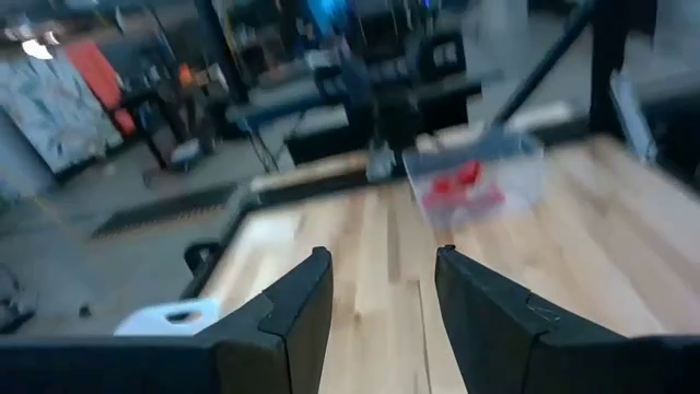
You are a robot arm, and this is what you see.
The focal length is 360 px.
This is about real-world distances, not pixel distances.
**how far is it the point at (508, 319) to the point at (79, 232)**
15.0 feet

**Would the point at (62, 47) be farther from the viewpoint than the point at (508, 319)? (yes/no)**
Yes

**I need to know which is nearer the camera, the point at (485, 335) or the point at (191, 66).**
The point at (485, 335)

